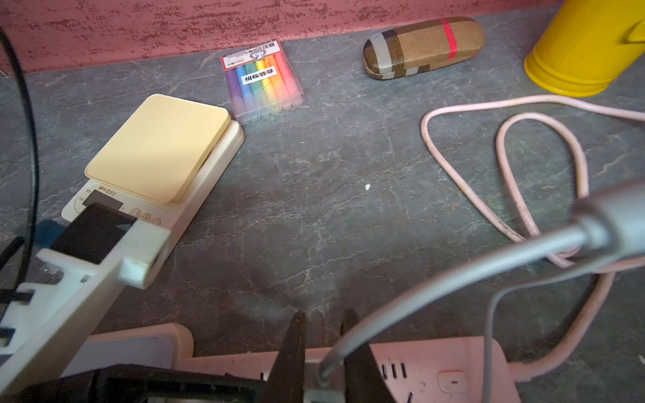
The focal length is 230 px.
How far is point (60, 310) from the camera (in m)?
0.098
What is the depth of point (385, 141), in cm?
27.1
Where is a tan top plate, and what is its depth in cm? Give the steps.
Position in the image: (151, 158)
Edge pixels: (127, 191), (186, 100)
Size in the image = √((186 - 127)² + (191 - 100)²) = 108 px
Real size ≈ 12.1 cm
Distance from the camera = focal length · real size / size in the image = 230 · 12.1 / 108 = 25.8 cm
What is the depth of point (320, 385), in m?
0.062
